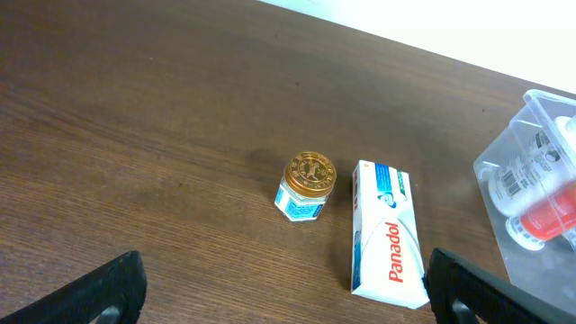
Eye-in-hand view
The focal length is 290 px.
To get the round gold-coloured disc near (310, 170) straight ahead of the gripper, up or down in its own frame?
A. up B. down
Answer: B
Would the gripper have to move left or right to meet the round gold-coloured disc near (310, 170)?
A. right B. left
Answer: A
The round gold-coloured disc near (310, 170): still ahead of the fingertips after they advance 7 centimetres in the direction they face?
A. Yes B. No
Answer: A
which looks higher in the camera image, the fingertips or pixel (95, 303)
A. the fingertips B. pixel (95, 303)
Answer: A
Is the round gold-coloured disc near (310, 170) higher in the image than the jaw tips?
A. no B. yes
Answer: B
